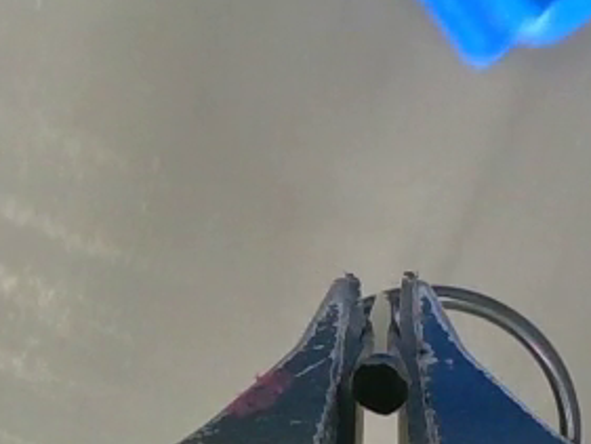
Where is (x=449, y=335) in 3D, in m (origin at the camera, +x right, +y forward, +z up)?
(0.022, 0.115, -0.016)

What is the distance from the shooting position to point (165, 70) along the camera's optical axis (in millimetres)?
339

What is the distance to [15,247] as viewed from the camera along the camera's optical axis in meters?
0.341

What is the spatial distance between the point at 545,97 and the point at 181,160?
155 millimetres

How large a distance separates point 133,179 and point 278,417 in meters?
0.263

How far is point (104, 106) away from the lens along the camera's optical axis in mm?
339

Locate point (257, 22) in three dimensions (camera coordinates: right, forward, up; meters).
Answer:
(-0.015, 0.339, 0.082)

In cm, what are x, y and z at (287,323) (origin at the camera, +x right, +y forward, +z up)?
(-0.3, 34.4, -4.1)

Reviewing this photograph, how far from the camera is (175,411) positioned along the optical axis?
345 millimetres

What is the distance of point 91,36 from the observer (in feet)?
1.110

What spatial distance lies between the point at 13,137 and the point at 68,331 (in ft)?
0.260

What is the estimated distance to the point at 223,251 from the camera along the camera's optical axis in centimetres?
34.3

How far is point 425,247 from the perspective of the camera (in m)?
0.344

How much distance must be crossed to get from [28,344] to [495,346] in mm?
189

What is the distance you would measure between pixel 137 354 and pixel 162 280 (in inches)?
1.22

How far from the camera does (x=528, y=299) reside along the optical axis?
34.6 cm

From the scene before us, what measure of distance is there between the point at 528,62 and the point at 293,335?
0.152m

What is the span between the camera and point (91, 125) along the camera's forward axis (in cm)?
34.0
